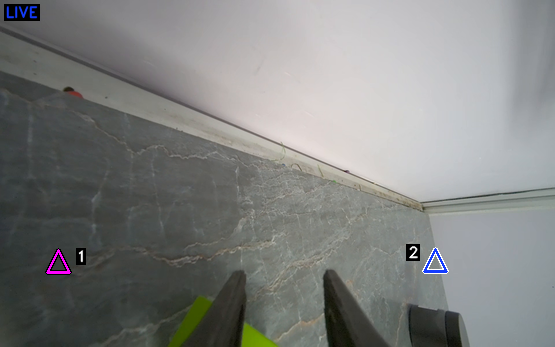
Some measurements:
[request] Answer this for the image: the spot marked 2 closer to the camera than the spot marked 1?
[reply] no
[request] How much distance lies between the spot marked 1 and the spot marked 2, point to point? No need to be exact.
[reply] 65 cm
